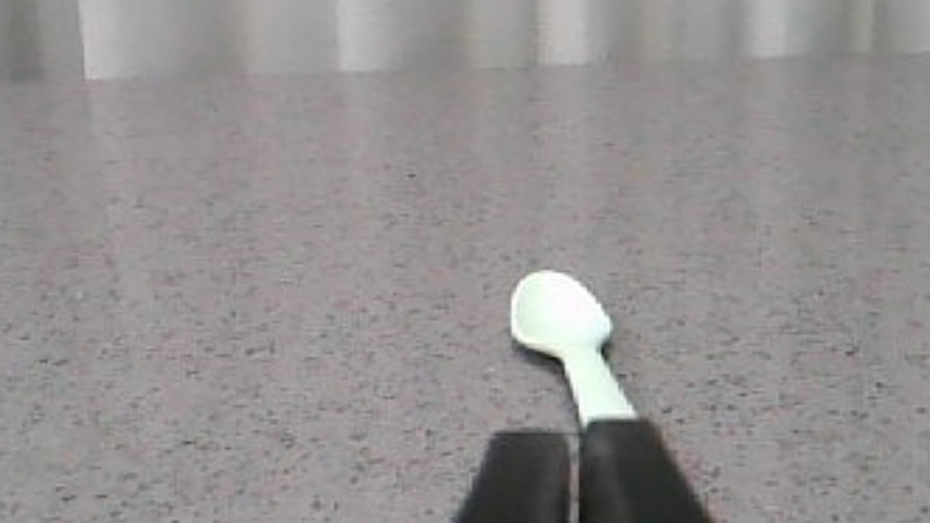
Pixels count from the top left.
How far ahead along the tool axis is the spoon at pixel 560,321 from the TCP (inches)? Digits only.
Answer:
11.6
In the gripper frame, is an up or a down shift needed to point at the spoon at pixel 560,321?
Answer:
down
